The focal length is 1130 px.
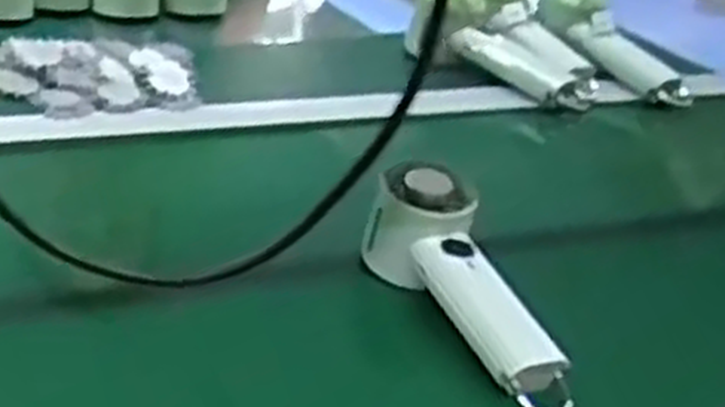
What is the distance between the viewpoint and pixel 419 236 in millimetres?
707

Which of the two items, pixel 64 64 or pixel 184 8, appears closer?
pixel 64 64

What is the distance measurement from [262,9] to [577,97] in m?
0.520

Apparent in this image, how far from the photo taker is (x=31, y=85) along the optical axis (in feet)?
2.947

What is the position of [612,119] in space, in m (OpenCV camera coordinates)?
(0.241, -0.081, 1.109)

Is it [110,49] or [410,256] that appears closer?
[410,256]

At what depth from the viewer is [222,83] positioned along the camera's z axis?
1.489m

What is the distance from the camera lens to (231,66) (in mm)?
1469

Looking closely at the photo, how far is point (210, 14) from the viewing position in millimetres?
1122

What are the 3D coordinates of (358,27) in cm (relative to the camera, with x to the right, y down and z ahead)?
(-0.4, -18.2, 117.3)

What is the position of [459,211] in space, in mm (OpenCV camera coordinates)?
(60, 5, 704)

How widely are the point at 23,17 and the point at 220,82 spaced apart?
0.451 m

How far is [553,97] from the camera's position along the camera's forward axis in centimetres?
102.4

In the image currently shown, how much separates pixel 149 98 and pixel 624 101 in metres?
0.459

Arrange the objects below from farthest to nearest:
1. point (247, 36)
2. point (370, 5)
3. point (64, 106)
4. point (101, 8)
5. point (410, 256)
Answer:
point (247, 36)
point (370, 5)
point (101, 8)
point (64, 106)
point (410, 256)

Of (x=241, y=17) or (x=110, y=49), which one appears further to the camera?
(x=241, y=17)

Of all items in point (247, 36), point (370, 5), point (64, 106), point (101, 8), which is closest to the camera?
point (64, 106)

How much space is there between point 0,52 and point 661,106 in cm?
62.0

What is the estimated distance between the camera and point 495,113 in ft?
3.757

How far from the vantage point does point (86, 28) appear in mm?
1074

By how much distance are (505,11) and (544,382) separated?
0.568 meters

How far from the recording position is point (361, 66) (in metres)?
1.191

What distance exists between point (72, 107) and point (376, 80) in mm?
389
